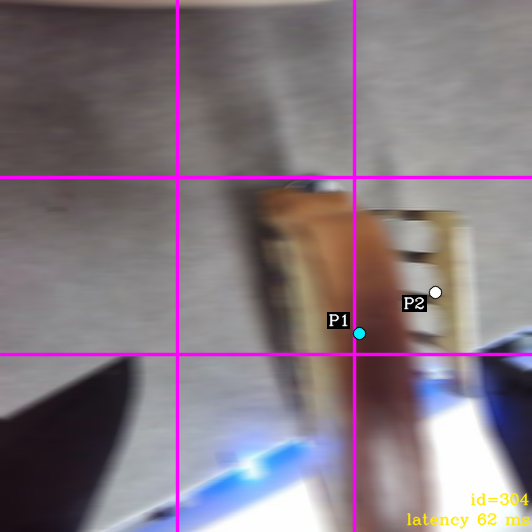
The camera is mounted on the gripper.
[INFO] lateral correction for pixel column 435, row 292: right
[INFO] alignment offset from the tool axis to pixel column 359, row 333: right: 1.1 centimetres / up: 2.3 centimetres
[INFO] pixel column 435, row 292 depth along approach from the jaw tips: 9.7 centimetres
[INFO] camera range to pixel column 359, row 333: 10.3 centimetres
